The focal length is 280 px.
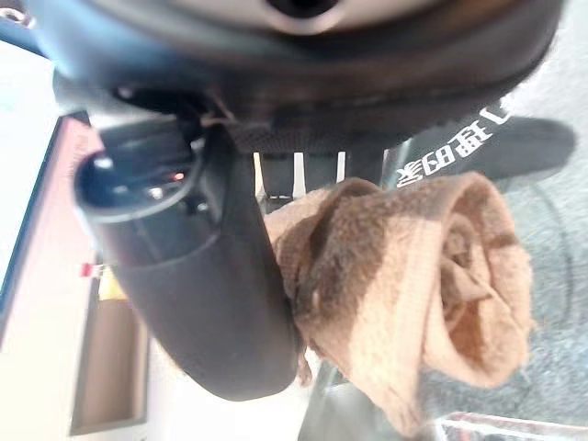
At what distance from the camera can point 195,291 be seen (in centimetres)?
6.0

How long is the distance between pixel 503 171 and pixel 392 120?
22.8 cm

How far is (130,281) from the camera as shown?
58 mm

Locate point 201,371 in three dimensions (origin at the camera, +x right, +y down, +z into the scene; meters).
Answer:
(-0.025, 0.039, 0.076)

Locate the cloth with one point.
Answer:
(413, 277)

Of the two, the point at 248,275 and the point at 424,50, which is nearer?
the point at 424,50

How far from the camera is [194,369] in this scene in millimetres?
76

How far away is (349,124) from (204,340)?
0.203 ft

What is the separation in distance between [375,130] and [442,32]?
24 mm

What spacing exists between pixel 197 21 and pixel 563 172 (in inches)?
10.45

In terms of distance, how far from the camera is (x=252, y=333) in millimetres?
72

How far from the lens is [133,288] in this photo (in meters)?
0.059

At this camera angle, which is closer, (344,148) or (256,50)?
(256,50)

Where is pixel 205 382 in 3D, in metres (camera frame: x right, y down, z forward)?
(-0.025, 0.043, 0.079)

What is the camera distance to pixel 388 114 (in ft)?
0.187

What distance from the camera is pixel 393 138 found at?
0.069 metres

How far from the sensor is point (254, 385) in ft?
0.266
